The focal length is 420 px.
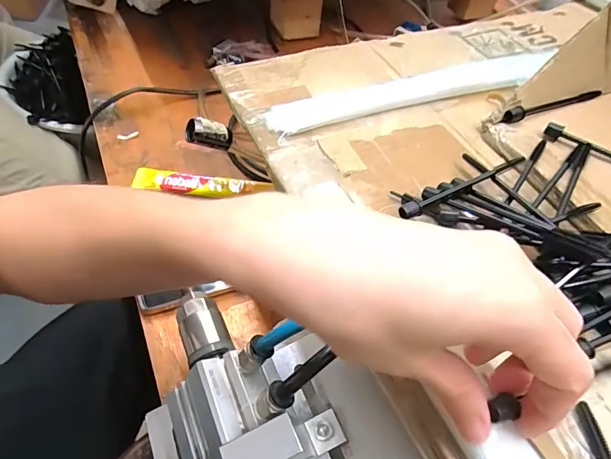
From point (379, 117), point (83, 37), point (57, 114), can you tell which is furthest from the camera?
point (57, 114)

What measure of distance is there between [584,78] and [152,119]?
1.501 feet

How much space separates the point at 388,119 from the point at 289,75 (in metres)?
0.100

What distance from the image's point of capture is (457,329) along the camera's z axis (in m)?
0.127

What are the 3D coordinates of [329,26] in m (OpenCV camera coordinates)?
(0.040, -0.334, 0.695)

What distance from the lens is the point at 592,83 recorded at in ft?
1.152

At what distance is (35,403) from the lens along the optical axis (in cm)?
42.1

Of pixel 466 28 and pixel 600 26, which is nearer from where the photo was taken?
pixel 600 26

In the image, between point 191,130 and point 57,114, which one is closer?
point 191,130

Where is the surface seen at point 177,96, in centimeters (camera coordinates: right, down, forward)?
(-16.5, -17.1, 53.8)

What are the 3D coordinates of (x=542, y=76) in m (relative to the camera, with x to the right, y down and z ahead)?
(0.186, -0.119, 0.332)

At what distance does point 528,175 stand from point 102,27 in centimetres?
66.8

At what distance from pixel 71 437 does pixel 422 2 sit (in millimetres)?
955

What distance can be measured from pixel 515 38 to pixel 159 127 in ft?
1.372

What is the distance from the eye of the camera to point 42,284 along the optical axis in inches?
9.09

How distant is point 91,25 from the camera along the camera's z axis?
0.642 m

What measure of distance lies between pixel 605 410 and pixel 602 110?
0.255 meters

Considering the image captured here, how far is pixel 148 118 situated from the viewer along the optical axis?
52.3 cm

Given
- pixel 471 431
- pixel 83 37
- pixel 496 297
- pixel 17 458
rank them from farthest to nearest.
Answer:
1. pixel 83 37
2. pixel 17 458
3. pixel 471 431
4. pixel 496 297

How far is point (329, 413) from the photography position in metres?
0.251

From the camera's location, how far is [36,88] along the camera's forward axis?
2.582ft

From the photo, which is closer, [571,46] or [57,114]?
[571,46]

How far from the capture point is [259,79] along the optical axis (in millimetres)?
359
